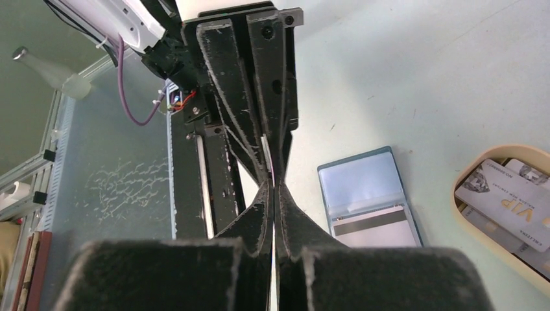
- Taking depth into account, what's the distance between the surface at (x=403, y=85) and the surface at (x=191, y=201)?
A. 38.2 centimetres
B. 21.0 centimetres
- A. 38.2 centimetres
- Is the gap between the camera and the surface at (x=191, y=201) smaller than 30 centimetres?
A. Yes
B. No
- B. No
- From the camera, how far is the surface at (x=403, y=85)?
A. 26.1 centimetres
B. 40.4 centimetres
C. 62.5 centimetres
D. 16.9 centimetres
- B. 40.4 centimetres
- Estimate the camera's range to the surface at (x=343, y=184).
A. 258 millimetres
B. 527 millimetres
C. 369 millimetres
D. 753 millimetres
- C. 369 millimetres
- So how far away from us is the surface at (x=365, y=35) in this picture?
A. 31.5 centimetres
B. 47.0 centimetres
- B. 47.0 centimetres
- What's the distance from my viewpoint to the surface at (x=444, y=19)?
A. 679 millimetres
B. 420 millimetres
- B. 420 millimetres
